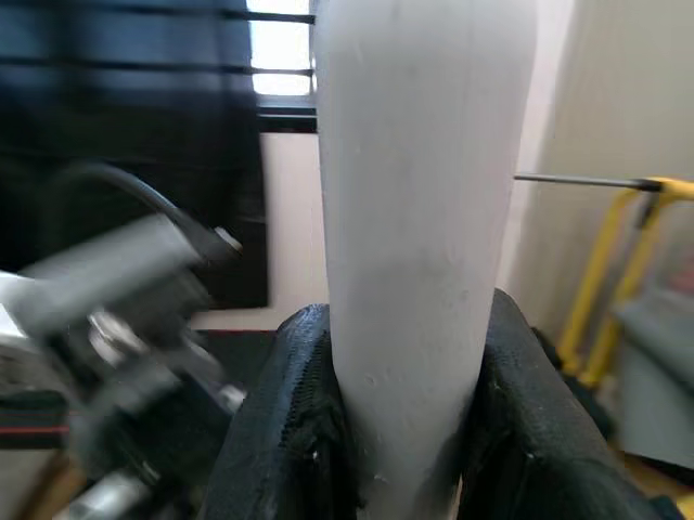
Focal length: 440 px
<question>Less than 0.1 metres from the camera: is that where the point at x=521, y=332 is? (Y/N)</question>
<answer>Y</answer>
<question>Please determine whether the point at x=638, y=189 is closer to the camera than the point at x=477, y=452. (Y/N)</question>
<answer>N</answer>
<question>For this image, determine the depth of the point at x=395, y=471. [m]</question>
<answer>0.068</answer>
